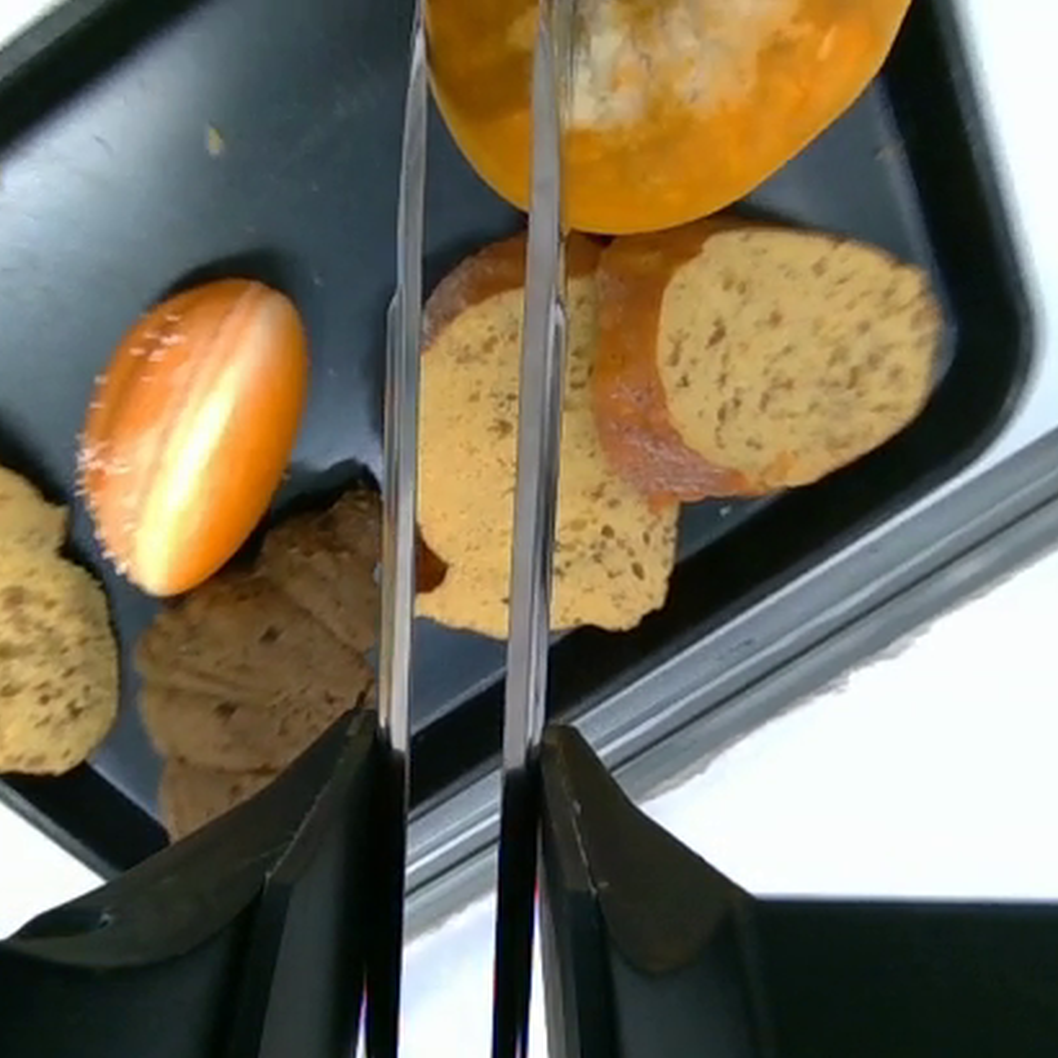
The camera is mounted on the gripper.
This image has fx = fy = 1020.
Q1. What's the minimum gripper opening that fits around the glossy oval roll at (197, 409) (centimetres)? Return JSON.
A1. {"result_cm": 4.8}

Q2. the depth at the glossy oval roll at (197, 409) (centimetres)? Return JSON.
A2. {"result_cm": 23.5}

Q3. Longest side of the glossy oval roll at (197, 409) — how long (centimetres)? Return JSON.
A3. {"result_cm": 7.9}

